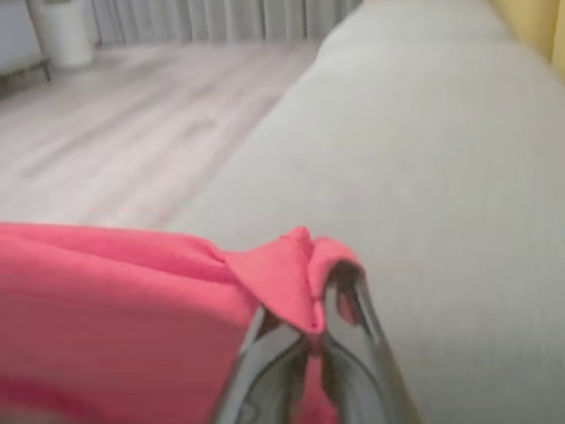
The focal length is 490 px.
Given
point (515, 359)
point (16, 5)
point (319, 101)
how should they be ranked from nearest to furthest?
point (515, 359)
point (319, 101)
point (16, 5)

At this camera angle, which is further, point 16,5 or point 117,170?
point 16,5

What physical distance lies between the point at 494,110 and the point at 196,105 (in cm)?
168.0

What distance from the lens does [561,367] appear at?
341 mm

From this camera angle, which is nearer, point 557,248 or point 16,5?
point 557,248

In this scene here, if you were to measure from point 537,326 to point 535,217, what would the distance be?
0.138m

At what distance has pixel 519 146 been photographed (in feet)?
1.968

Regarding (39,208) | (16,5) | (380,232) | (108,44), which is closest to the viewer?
(380,232)

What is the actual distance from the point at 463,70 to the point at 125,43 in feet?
11.377

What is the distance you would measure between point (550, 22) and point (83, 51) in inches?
111.03

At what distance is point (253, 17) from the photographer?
351.2 cm

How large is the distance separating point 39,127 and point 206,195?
6.014 ft

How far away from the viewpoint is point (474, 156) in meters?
0.578

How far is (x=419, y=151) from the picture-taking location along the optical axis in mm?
597

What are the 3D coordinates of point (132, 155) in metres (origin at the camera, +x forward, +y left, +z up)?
(1.714, 0.513, 0.193)

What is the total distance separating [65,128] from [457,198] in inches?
76.39

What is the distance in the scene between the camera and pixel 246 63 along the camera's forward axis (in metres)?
2.890

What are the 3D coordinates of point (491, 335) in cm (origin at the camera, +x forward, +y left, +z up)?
(35.9, -15.9, -9.4)

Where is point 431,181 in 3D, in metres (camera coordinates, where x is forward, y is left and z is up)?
(0.529, -0.164, 0.034)

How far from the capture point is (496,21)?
1520 millimetres

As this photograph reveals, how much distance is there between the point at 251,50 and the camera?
3206 millimetres

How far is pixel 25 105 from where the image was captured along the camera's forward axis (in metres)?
2.457

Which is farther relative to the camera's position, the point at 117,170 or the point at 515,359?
the point at 117,170
